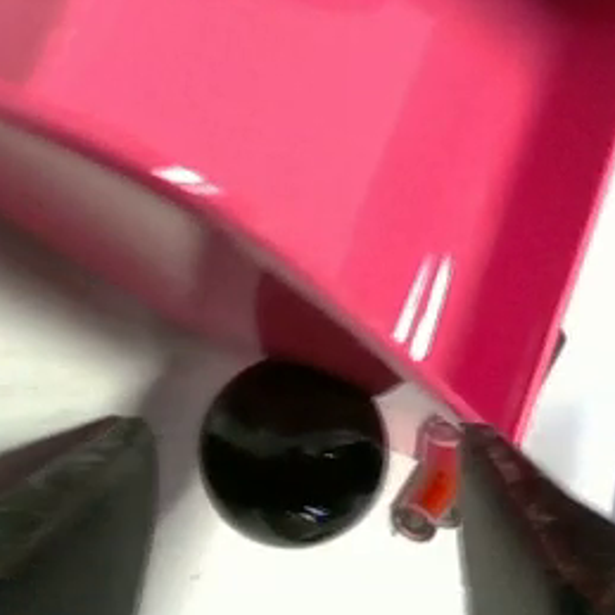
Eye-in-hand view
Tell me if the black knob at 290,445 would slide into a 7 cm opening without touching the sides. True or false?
True
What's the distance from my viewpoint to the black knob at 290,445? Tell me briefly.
The black knob at 290,445 is at a depth of 14.0 cm.
